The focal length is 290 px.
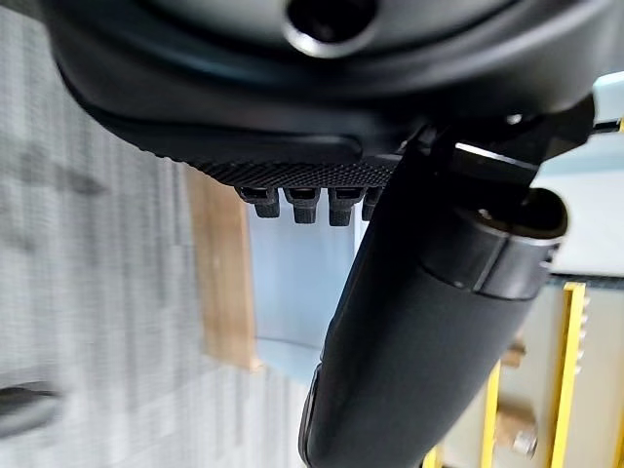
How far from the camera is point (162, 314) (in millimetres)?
715

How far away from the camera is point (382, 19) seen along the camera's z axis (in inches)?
1.62

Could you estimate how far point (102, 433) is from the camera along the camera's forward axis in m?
0.619

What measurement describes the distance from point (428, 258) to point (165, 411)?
912 millimetres

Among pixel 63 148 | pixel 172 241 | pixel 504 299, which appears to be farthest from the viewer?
pixel 172 241

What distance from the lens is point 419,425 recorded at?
73mm

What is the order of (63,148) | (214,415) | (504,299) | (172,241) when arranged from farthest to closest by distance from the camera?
(214,415)
(172,241)
(63,148)
(504,299)

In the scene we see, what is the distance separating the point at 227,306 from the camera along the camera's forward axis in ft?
2.316

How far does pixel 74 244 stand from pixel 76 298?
10.5 centimetres

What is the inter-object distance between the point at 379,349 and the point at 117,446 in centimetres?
86.0

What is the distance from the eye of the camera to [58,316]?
1.772 feet

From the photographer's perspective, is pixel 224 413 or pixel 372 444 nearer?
pixel 372 444

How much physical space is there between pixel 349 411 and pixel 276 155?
0.065 m

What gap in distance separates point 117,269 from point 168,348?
0.242m

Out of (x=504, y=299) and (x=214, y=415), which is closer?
(x=504, y=299)

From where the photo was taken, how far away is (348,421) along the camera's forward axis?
0.076 meters

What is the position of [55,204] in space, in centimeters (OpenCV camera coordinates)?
(-48.8, -7.6, 52.2)

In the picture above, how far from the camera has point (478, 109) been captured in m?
0.050

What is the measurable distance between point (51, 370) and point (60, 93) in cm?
49.9

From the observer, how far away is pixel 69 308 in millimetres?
554

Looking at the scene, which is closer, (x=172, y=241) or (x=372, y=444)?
(x=372, y=444)

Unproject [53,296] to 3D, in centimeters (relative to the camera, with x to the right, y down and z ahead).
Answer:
(-49.9, 9.1, 53.0)

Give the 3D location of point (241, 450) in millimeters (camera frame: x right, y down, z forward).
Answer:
(-293, 687, 993)
